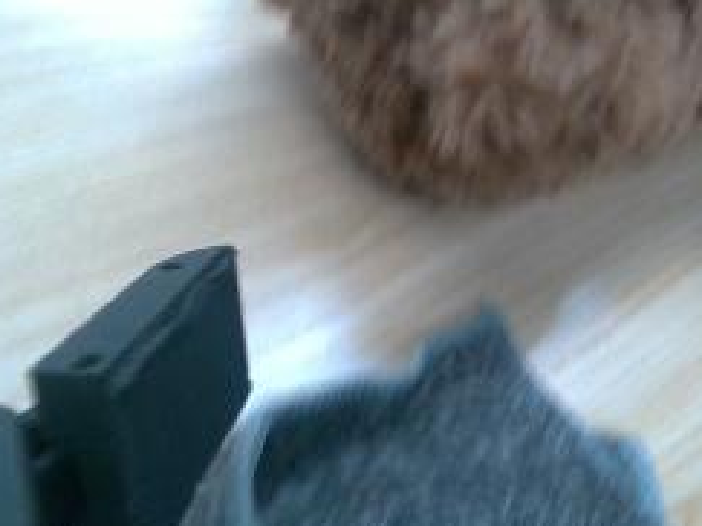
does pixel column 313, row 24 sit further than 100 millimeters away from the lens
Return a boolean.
True

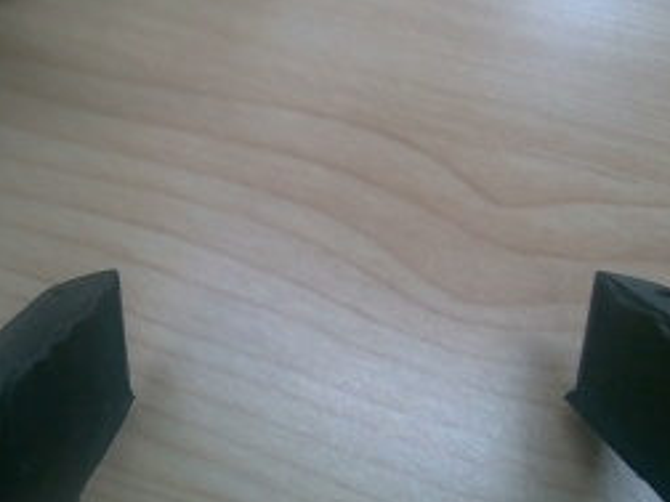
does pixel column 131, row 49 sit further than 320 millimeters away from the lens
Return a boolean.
False

